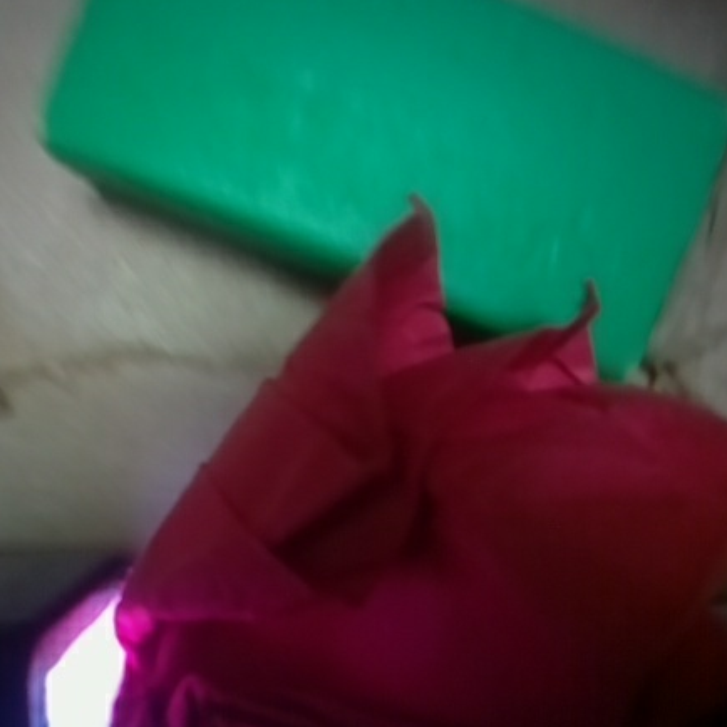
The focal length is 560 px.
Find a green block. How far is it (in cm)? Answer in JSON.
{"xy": [280, 116], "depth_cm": 6.0}
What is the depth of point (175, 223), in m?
0.071
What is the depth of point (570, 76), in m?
0.059
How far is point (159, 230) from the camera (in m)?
0.071
